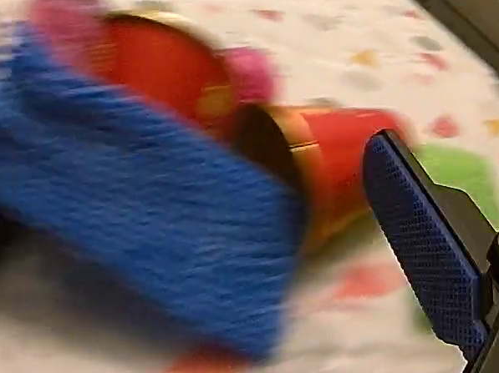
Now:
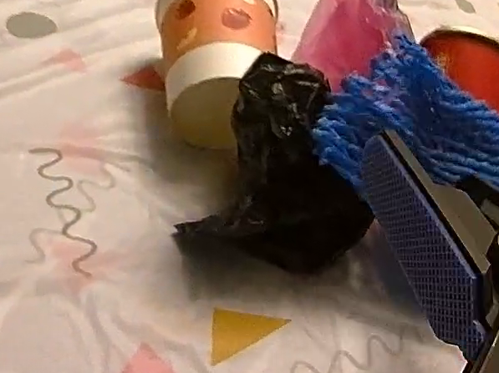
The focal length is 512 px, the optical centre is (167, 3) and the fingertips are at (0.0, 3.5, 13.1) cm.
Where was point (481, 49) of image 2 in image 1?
[158, 35]
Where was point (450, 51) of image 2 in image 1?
[124, 39]
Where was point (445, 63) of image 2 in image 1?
[112, 51]
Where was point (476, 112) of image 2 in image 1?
[93, 99]
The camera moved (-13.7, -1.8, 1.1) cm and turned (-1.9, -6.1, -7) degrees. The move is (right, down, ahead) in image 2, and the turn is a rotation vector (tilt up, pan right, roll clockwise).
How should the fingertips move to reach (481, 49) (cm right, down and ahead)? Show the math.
Same point in image 1: (158, 35)
Lens distortion: too large to triangulate
Estimated depth ≈ 22.6 cm
Right of the camera ≈ 16.1 cm
Down from the camera ≈ 2.4 cm
From the fingertips = (right, down, depth) − fingertips = (16.1, 2.4, 22.6) − (0.0, 3.5, 13.1) = (16.1, -1.1, 9.5) cm
Between the fingers? no
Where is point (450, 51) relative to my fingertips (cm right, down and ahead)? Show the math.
Same point in image 1: (124, 39)
Lens distortion: too large to triangulate
Estimated depth ≈ 23.1 cm
Right of the camera ≈ 14.4 cm
Down from the camera ≈ 2.5 cm
From the fingertips = (right, down, depth) − fingertips = (14.4, 2.5, 23.1) − (0.0, 3.5, 13.1) = (14.4, -1.0, 10.0) cm
Between the fingers? no
